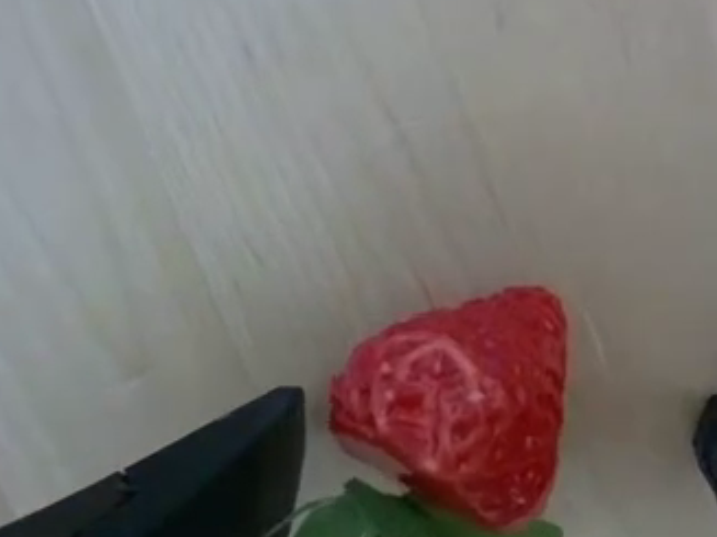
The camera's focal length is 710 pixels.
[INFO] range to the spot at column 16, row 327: 0.12 m
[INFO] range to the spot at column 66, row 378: 0.12 m
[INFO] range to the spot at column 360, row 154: 0.11 m
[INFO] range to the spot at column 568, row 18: 0.10 m
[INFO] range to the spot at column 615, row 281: 0.10 m
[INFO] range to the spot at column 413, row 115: 0.11 m
